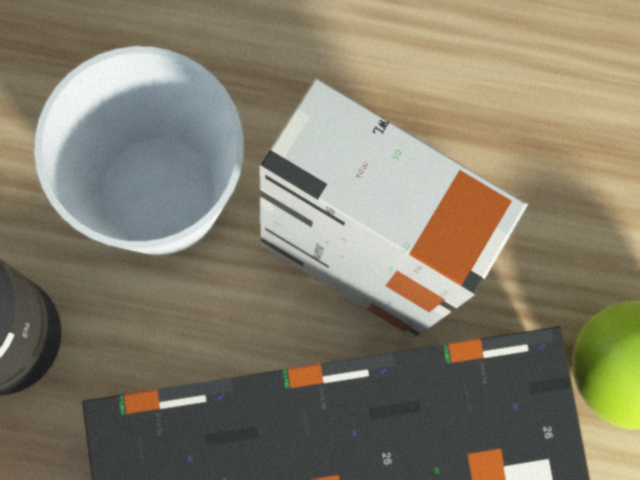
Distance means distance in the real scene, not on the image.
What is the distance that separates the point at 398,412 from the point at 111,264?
16.8 centimetres

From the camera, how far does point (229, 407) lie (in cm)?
53.0

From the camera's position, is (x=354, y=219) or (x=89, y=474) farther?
(x=89, y=474)

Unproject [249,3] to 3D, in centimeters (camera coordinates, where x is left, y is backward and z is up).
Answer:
(3.7, -62.9, 12.3)

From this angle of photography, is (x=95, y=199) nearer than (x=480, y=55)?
Yes

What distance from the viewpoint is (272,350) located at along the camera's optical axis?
599 mm

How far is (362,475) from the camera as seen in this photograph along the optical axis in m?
0.528

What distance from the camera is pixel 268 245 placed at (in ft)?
1.946

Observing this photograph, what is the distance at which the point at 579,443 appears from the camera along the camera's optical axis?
0.534m

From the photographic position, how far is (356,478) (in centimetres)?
52.7

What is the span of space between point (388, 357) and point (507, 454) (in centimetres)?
6.7

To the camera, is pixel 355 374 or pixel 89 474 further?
pixel 89 474

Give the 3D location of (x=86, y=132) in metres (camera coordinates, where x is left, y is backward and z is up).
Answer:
(0.108, -0.560, 0.050)

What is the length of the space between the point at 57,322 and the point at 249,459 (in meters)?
0.126

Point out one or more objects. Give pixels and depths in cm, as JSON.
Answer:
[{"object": "cup", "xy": [139, 149], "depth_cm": 60.9}]

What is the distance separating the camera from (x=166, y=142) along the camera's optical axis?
610 mm

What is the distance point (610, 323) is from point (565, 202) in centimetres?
8.1

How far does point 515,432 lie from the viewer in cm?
53.4
